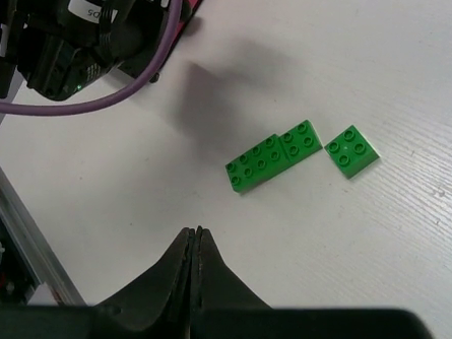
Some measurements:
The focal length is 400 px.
If the small green brick at [349, 150] were nudged slightly to the left in the image, would the gap between it and the long green lego at [277, 153] in the photo shrink? -> yes
Would taping a card over the left half of the image leave the small green brick at [349, 150] mostly uncovered? -> yes
